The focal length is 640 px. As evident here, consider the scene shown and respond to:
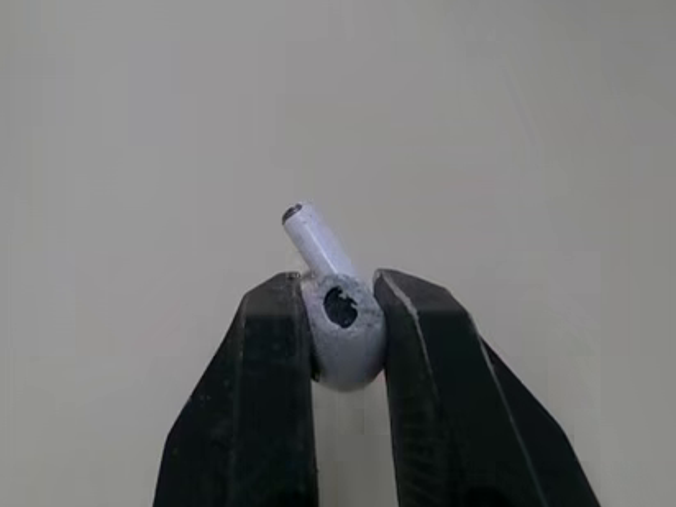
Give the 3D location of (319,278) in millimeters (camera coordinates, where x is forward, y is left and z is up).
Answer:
(92, 3, -3)

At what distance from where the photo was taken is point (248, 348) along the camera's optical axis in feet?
0.240

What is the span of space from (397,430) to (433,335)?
1.4cm

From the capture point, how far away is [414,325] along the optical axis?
0.078m

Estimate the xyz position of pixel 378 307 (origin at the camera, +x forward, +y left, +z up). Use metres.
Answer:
(0.090, -0.005, -0.008)

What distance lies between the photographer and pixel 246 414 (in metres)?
0.066

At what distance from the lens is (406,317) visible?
8.1 centimetres

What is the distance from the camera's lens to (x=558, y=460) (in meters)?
0.066

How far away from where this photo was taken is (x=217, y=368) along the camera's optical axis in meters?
0.073

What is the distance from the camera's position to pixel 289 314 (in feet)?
0.259

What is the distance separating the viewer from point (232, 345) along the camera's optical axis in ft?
0.247

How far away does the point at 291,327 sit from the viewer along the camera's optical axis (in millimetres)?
76

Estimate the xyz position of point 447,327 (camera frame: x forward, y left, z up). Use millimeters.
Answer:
(78, -13, -9)
